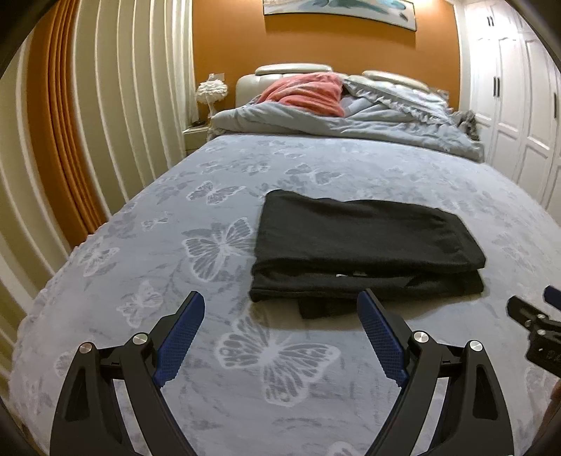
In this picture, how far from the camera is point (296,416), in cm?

~14 cm.

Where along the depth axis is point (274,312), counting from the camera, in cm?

~23 cm.

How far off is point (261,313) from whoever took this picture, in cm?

~23 cm.

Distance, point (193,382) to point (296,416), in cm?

~10 cm.

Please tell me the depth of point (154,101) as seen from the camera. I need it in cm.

~113 cm.

